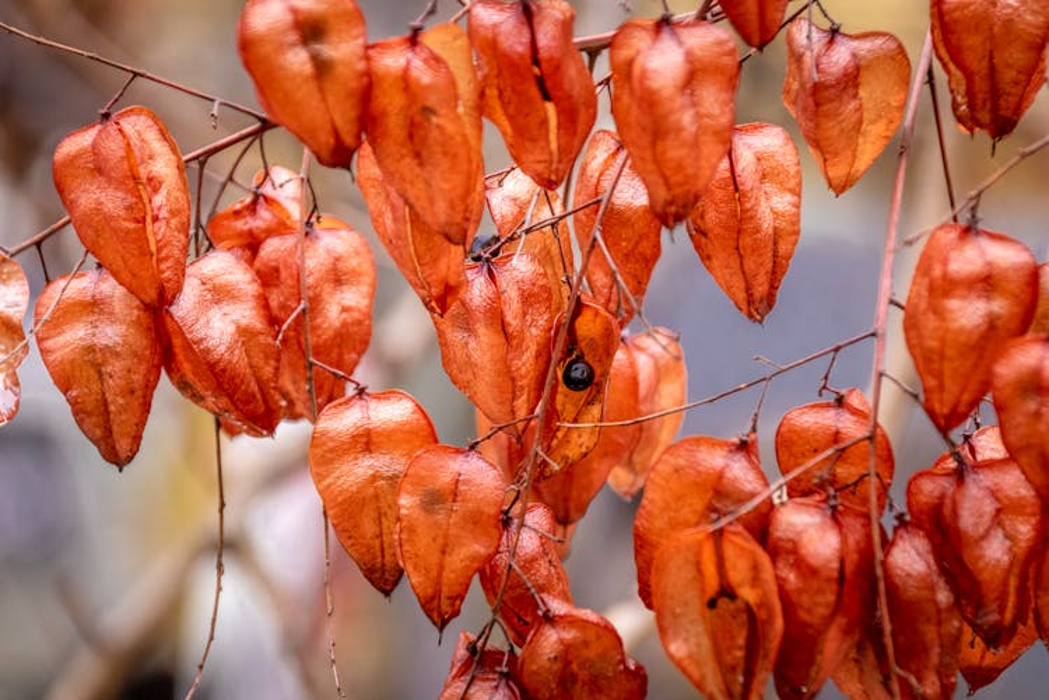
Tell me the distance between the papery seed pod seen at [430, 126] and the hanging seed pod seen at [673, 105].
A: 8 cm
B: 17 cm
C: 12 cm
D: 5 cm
D: 5 cm
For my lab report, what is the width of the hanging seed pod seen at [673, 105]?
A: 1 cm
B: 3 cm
B: 3 cm
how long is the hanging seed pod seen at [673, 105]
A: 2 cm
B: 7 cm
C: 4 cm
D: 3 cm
C: 4 cm
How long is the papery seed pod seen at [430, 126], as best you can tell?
5 cm.
